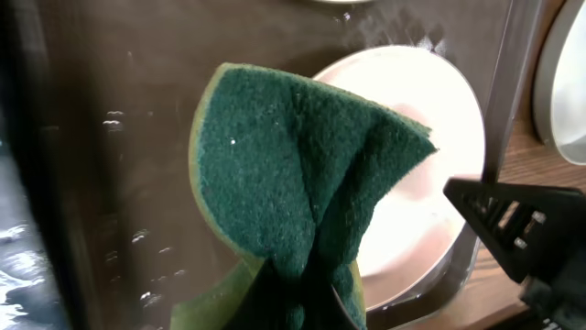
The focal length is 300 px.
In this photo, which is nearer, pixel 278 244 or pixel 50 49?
pixel 278 244

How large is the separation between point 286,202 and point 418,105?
0.156 metres

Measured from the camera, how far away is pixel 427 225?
243 mm

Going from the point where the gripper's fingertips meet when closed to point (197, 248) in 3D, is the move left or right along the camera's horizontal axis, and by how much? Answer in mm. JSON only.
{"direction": "left", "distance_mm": 58}

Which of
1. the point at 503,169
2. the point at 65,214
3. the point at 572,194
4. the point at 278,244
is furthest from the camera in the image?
the point at 503,169

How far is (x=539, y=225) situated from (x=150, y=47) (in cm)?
24.5

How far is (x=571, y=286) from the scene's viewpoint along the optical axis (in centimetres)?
16.0

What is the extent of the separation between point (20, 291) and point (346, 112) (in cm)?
18.5

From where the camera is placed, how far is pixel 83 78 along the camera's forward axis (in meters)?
0.134

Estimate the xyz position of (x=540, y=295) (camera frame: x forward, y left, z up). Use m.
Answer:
(0.167, -0.140, -0.074)

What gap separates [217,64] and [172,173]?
63 mm

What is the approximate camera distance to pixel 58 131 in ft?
0.448

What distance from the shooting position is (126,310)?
175 mm

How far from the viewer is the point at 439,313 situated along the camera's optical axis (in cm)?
27.4

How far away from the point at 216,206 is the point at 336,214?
3.6cm

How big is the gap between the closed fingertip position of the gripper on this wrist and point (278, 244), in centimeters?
1.6

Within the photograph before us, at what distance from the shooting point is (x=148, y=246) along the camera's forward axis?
169mm

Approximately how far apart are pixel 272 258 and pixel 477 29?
0.223m

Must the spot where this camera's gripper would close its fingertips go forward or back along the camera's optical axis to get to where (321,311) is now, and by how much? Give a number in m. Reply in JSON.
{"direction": "back", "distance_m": 0.035}

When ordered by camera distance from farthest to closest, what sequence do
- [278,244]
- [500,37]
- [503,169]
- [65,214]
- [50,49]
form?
[503,169] → [500,37] → [65,214] → [50,49] → [278,244]

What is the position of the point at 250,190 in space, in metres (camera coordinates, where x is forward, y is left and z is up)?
(0.087, 0.013, -0.007)

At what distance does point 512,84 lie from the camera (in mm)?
237

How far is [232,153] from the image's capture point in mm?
87

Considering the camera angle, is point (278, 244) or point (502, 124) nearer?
point (278, 244)

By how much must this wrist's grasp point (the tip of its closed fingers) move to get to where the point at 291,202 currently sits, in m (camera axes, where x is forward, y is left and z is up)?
(-0.009, 0.000, 0.023)

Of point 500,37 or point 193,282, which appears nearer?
point 193,282

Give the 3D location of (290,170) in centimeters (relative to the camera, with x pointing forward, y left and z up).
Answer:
(8.7, 0.1, -0.1)
